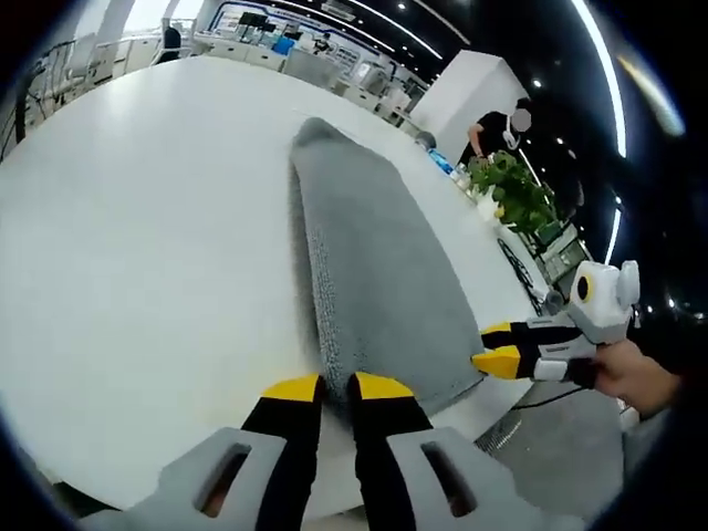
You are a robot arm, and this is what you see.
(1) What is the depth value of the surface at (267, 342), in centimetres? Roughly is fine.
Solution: approx. 13 centimetres
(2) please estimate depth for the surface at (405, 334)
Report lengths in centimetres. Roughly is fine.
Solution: approx. 16 centimetres
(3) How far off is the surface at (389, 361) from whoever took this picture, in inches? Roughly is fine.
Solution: approx. 5 inches
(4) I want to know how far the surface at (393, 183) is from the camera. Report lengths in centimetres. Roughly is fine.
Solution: approx. 31 centimetres
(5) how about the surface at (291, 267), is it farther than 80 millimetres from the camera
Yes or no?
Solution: yes
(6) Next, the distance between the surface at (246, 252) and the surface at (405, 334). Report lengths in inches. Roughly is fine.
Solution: approx. 5 inches
